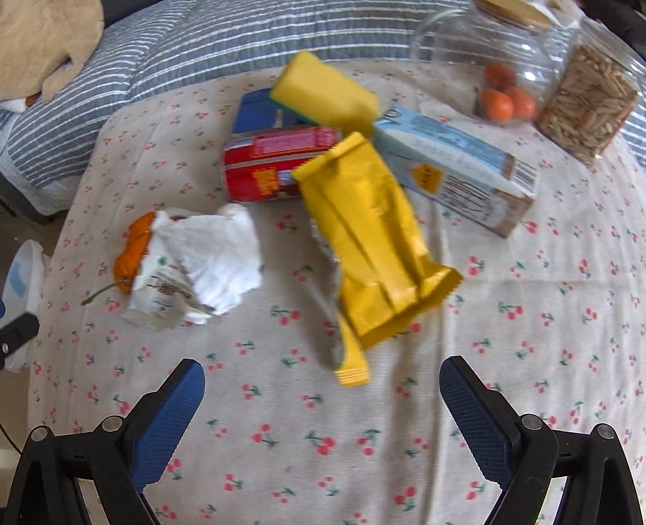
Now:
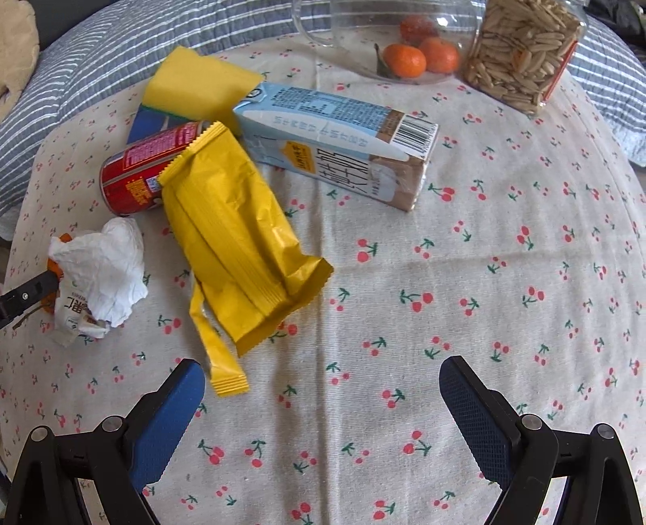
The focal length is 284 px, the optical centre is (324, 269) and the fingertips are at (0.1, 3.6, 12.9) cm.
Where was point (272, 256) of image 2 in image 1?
[412, 261]
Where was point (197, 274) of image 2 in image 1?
[344, 269]
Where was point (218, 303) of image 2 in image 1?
[355, 298]
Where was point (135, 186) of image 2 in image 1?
[263, 176]
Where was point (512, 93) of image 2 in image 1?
[576, 144]
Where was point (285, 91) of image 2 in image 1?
[421, 119]
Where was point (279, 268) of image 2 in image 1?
[418, 272]
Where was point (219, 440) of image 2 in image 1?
[332, 431]
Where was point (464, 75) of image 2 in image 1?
[538, 124]
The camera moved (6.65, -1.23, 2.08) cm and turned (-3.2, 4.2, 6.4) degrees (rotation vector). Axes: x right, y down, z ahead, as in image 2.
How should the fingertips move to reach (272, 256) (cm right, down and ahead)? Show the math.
Same point in image 1: (412, 261)
Lens distortion: small
Corrected for the turn = (412, 261) rotated by (3.2, -4.2, -6.4) degrees = (388, 237)
Parallax in x = 388 − 272 = 116 px
Pixels from centre = 388 − 324 = 64 px
Depth = (focal length × move right − pixels from centre × move ahead) / parallax = (284 × 6.65 − 64 × 2.08) / 116 = (1888.6 − 133.12) / 116 = 1755.48 / 116 = 15.1 cm
Right of the camera = (x − centre x) × depth / focal length = (272 − 324) × 15.1 / 284 = -2.8 cm
Down from the camera = (y − centre y) × depth / focal length = (256 − 269) × 15.1 / 284 = -0.7 cm
From the fingertips = (right, down, depth) − fingertips = (-2.8, -0.7, 15.1) − (0.1, 3.6, 12.9) = (-2.9, -4.3, 2.2) cm
Would the fingertips close on that exact spot? no
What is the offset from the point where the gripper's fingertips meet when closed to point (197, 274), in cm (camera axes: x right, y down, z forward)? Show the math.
Same point in image 1: (344, 269)
Lens distortion: too large to triangulate
Depth ≈ 14.7 cm
Right of the camera ≈ -7.1 cm
Down from the camera ≈ 0.3 cm
From the fingertips = (right, down, depth) − fingertips = (-7.1, 0.3, 14.7) − (0.1, 3.6, 12.9) = (-7.2, -3.3, 1.8) cm
Would the fingertips close on that exact spot? no
